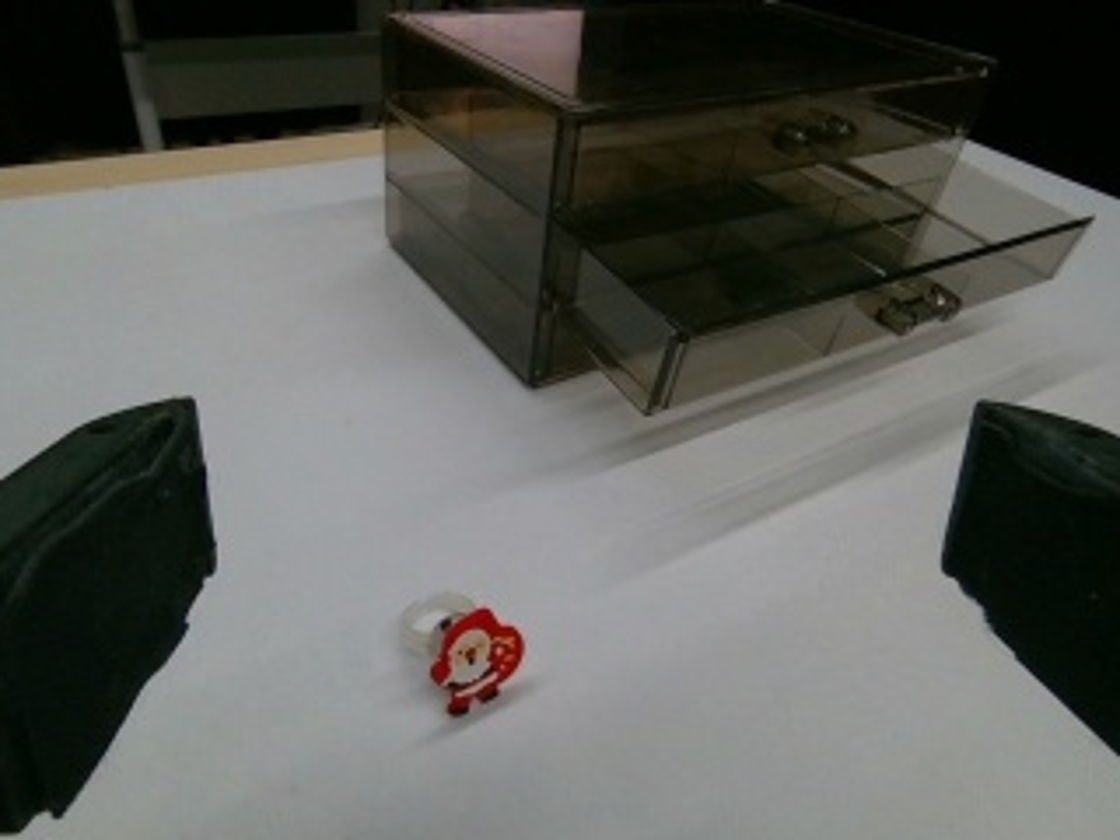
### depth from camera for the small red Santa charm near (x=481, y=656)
About 18.3 centimetres

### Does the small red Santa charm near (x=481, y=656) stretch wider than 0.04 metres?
No

